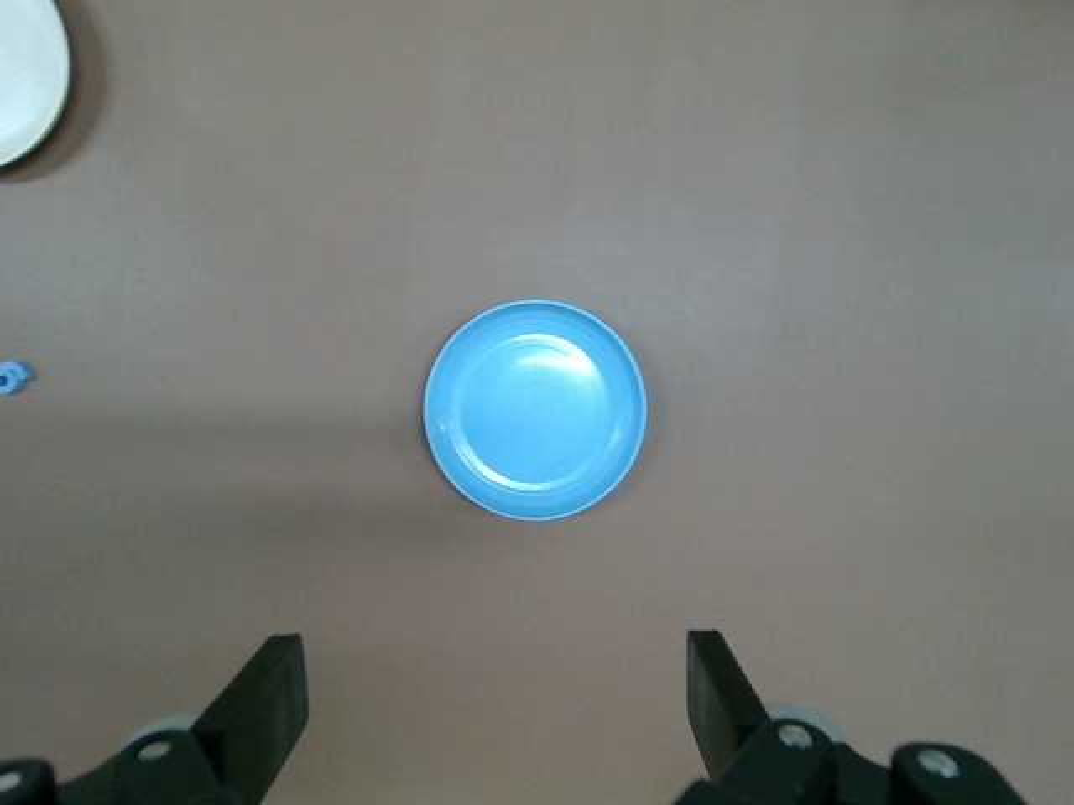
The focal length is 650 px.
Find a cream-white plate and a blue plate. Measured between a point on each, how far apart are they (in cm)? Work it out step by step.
Cream-white plate: pixel (36, 51), depth: about 55.7 cm
Blue plate: pixel (534, 393), depth: about 59.4 cm
Offset in the image plane: about 52.1 cm
Depth offset = 59.4 - 55.7 = 3.7 cm
Total distance = sqrt(offset in the image plane^2 + depth offset^2) = sqrt(52.1^2 + 3.7^2) = 52.2 cm
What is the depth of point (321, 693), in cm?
62.3
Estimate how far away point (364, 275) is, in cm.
58.8
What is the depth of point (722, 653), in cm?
13.5
